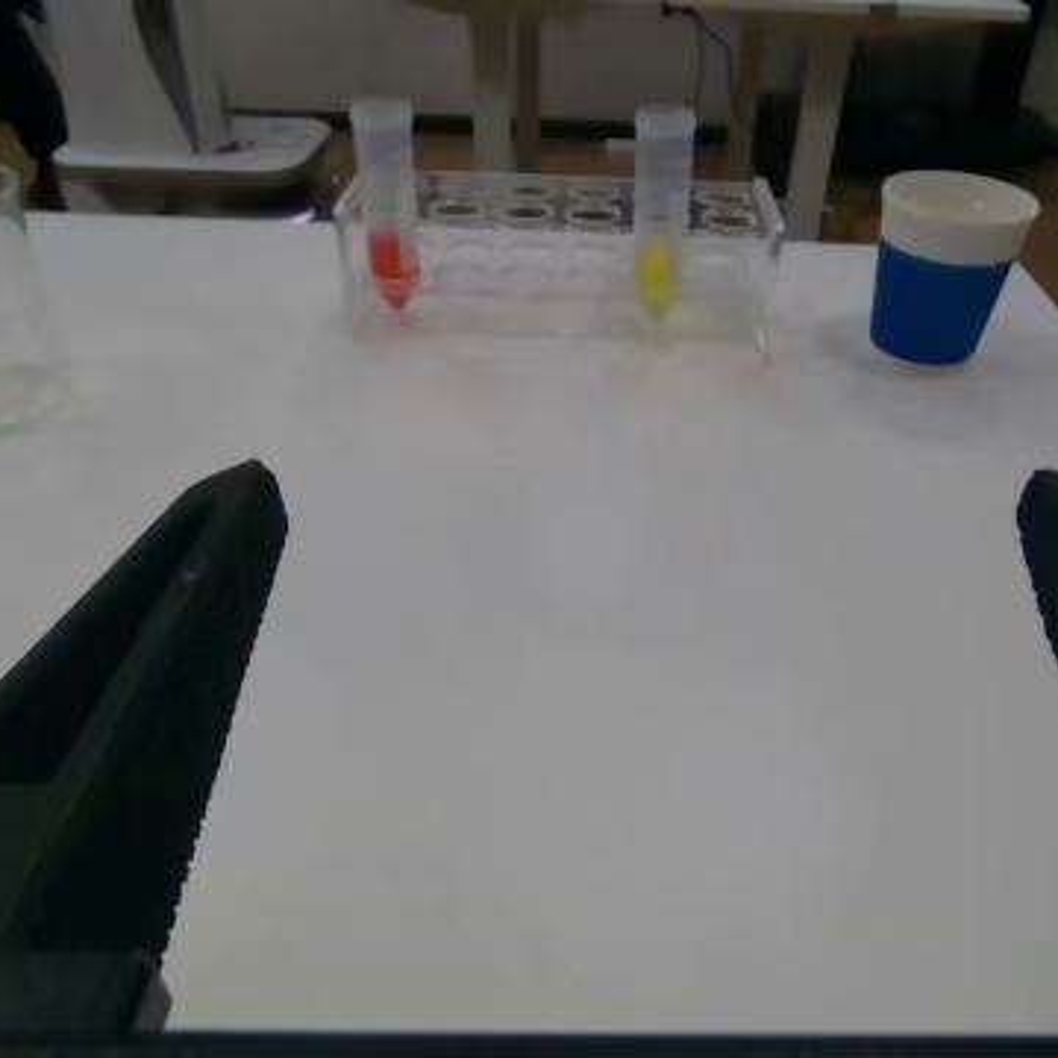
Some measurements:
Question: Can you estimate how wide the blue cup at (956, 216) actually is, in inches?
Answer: 2.5 inches.

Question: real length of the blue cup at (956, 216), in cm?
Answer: 10.4 centimeters.

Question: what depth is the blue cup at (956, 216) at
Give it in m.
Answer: 0.468 meters.

